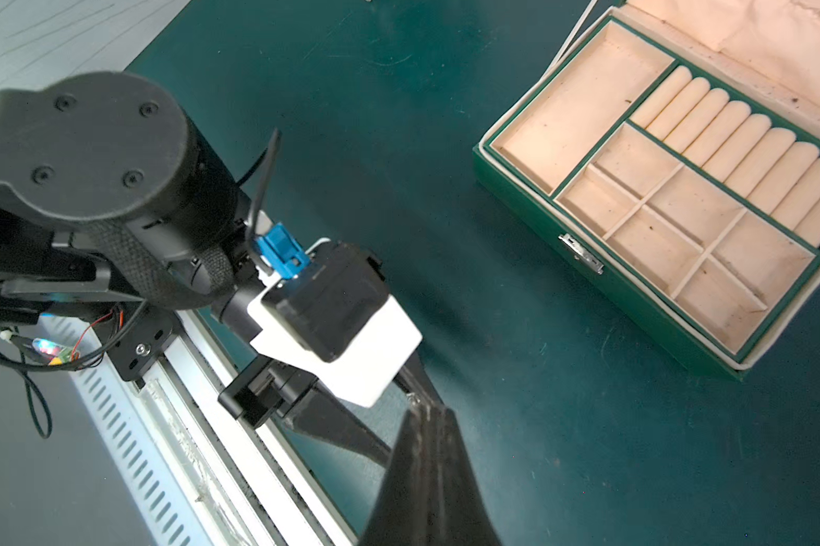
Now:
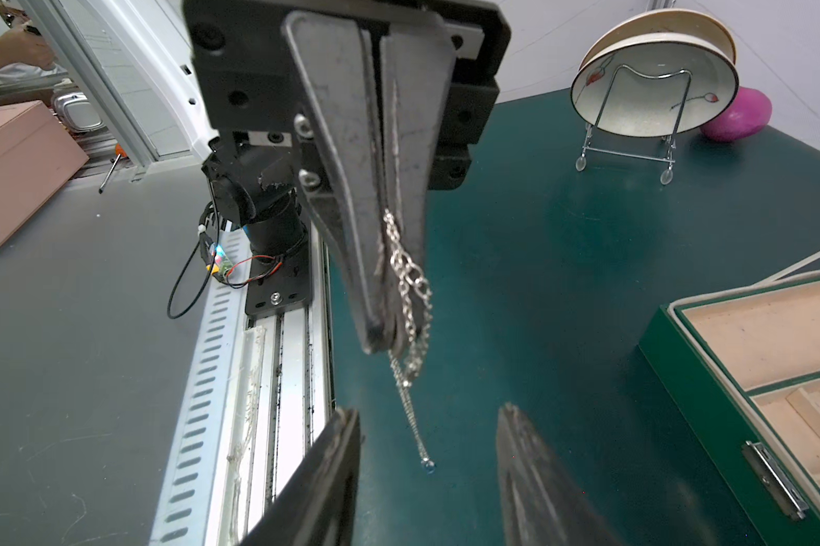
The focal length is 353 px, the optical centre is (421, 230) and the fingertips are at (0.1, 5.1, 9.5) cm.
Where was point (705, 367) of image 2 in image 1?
[520, 191]
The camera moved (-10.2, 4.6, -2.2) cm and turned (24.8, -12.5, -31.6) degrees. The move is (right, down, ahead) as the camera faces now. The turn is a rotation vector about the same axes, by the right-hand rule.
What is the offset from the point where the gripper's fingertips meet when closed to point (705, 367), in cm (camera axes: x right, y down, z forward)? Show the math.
Match in image 1: (520, 191)
Lens distortion: small
With the camera's turn undone = (520, 191) rotated by (-24.8, 12.5, 31.6) degrees = (581, 439)
Disparity in x = 581 - 705 = -124 px
Pixels from centre = 581 - 421 = 160 px
Depth = (focal length * move right - pixels from centre * move ahead) / disparity = (353 * (-10.2) - 160 * (-2.2)) / (-124) = (-3600.6 - (-352)) / (-124) = -3248.6 / (-124) = 26.2 cm
Right of the camera ~ 21.1 cm
Down from the camera ~ 9.6 cm
Offset = (right, down, depth) - fingertips = (21.1, 9.6, 26.2) - (0.1, 5.1, 9.5) = (21.0, 4.5, 16.7) cm
Is that point where the fingertips would close? no
